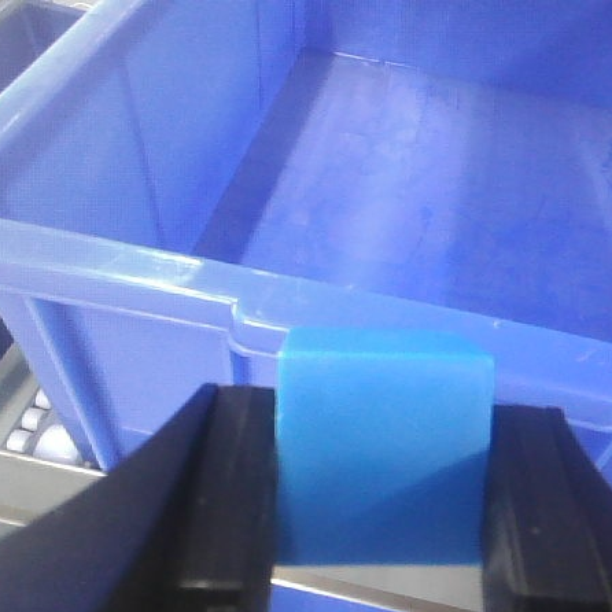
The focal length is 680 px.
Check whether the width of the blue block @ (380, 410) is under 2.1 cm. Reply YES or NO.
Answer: NO.
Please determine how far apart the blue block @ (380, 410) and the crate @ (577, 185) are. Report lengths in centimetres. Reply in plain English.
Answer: From the blue block @ (380, 410) to the crate @ (577, 185) it is 48.2 cm.
